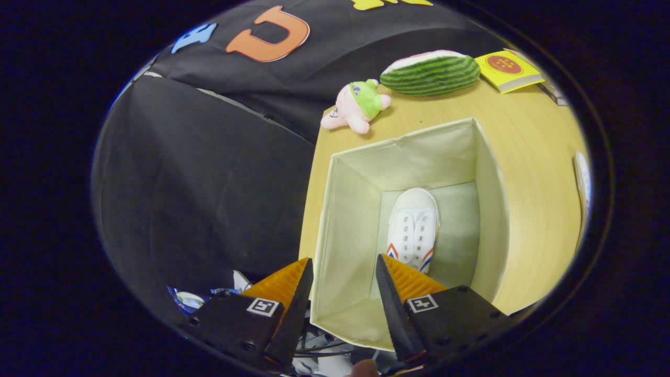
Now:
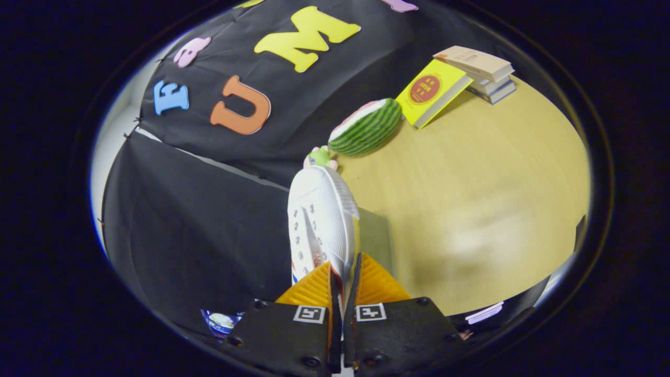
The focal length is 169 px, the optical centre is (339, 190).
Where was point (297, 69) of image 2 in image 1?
[356, 6]
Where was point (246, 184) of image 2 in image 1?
[248, 123]
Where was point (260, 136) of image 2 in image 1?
[281, 64]
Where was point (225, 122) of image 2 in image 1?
[243, 49]
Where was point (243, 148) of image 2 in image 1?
[254, 78]
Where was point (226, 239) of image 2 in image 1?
[208, 191]
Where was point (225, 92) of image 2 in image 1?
[258, 20]
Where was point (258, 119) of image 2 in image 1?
[287, 45]
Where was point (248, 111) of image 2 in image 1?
[278, 37]
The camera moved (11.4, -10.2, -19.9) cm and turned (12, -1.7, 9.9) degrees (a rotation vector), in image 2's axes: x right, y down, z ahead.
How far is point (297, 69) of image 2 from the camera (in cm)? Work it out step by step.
Same point in image 1: (356, 6)
Lens distortion: too large to triangulate
Estimated depth ~ 47.3 cm
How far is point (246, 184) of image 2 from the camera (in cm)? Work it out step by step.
Same point in image 1: (248, 123)
Lens distortion: too large to triangulate
Estimated depth ~ 91.5 cm
